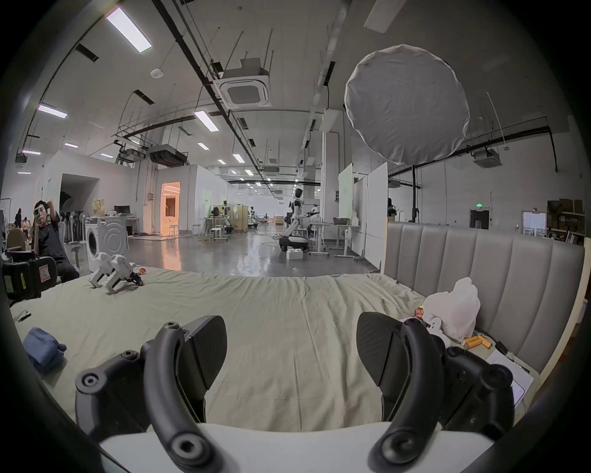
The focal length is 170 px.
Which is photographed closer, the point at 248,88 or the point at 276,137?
the point at 248,88

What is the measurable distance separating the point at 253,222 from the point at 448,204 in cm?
826.1

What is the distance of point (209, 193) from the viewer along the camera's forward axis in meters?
6.846

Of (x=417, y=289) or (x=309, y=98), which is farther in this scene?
(x=309, y=98)

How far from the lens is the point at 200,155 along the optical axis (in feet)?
21.130

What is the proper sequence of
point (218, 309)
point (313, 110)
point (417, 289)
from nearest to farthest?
point (218, 309), point (417, 289), point (313, 110)

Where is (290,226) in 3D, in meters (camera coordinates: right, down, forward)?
(-0.130, -0.255, 4.215)

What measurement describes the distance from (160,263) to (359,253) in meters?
4.136

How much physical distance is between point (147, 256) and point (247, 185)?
5.015 m

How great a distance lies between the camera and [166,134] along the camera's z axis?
4.922m

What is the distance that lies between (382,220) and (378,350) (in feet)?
9.509

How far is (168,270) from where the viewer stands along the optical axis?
94.5 cm

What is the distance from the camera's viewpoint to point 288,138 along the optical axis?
6690mm

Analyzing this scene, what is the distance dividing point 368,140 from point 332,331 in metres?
1.178

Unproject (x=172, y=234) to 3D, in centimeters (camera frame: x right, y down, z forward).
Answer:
(-488.3, -10.1, 581.5)

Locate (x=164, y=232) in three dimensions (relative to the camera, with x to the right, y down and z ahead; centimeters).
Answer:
(-539.7, -20.6, 591.5)

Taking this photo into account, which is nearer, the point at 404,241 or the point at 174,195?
the point at 404,241

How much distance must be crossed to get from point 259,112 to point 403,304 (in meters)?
7.140

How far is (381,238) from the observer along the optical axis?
263.3 cm

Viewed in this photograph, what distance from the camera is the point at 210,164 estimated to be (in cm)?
686.7

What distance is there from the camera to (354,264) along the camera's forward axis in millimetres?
3216

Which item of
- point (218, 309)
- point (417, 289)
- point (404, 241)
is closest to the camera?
point (218, 309)

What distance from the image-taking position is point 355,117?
94.8 centimetres
